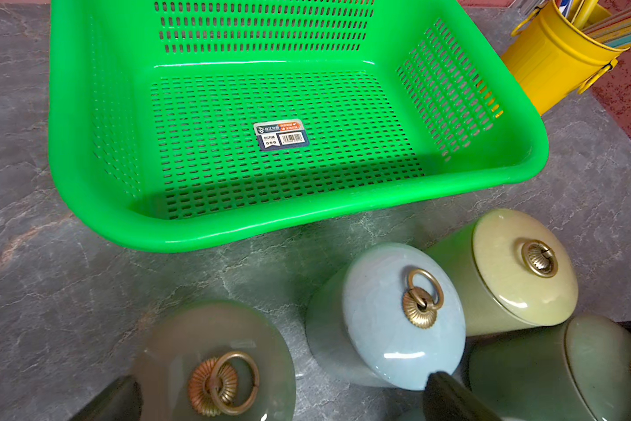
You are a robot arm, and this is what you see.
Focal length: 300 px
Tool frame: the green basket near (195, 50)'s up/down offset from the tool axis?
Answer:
up: 96 mm
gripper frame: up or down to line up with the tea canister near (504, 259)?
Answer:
down
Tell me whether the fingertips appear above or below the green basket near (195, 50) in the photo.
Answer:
below
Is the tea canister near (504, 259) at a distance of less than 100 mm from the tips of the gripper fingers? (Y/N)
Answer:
N
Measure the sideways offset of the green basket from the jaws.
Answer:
left: 93 mm
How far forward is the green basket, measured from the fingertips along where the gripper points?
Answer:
about 301 mm
